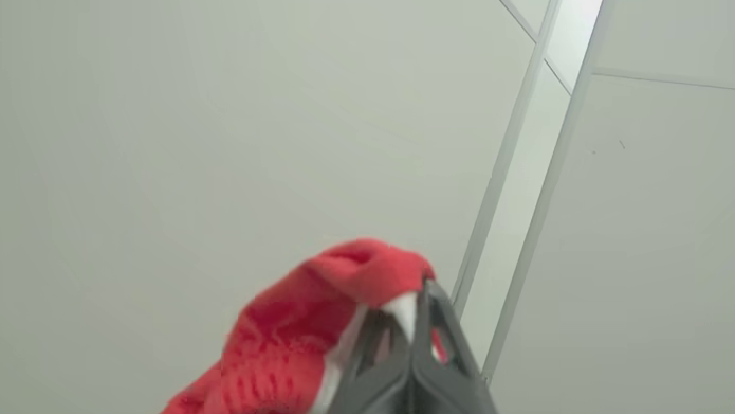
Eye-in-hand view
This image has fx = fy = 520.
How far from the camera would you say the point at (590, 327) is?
79.6 cm.
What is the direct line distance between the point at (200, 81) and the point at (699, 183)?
Approximately 72.6 cm.
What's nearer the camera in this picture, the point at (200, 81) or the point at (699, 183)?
The point at (200, 81) is nearer.
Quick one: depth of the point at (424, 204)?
I'd estimate 99.0 cm.
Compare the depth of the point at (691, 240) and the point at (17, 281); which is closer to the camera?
The point at (17, 281), I think.
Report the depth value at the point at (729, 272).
It's about 70.7 cm away.
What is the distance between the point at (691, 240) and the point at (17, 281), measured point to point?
Just about 87.7 cm.
